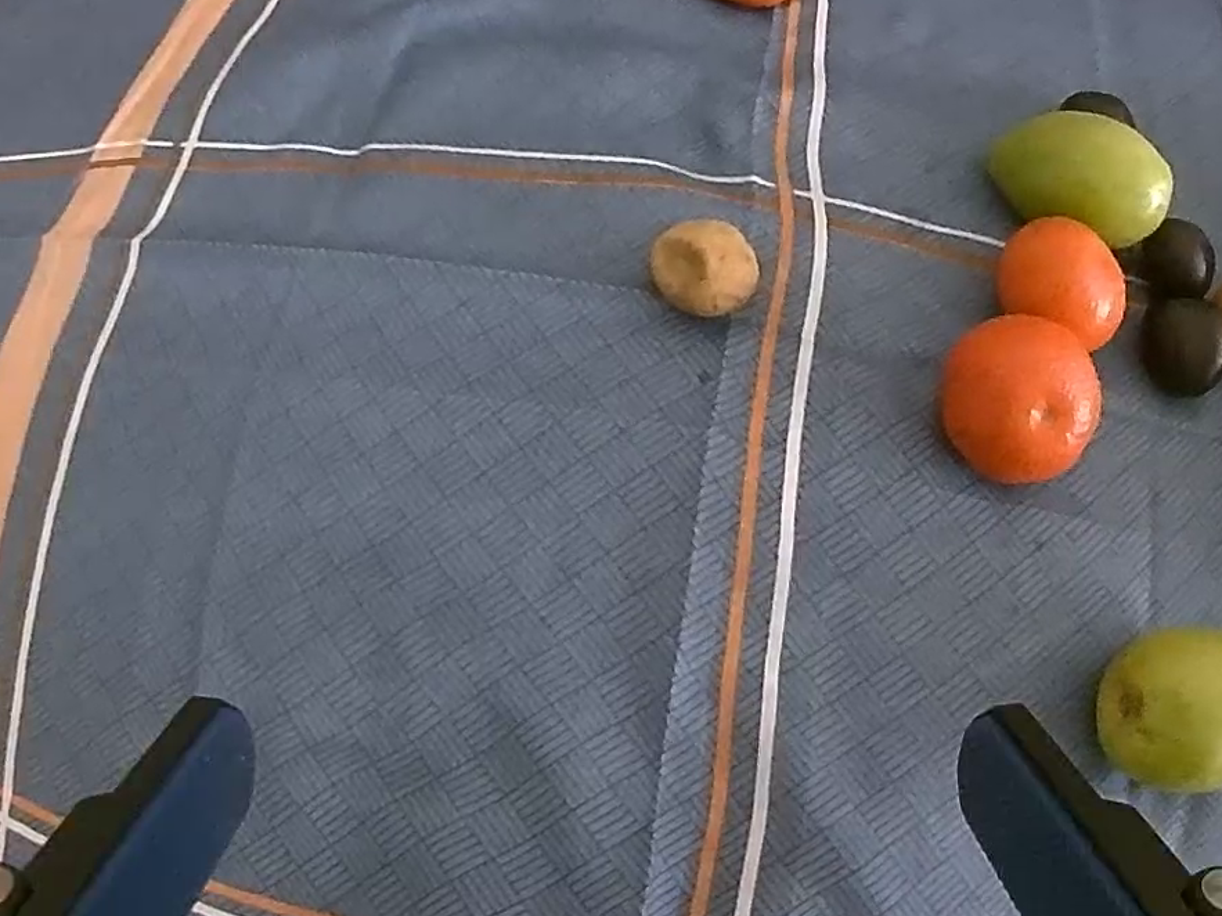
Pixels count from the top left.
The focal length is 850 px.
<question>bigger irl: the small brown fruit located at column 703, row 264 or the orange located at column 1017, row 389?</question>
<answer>The orange</answer>
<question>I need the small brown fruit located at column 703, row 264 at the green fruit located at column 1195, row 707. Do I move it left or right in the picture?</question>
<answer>Right</answer>
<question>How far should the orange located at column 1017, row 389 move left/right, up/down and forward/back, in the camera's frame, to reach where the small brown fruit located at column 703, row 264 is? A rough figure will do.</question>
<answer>Left: 3 inches, up: 1 inch and forward: 1 inch</answer>
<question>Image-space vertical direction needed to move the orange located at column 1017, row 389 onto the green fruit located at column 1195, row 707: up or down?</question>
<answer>Down</answer>
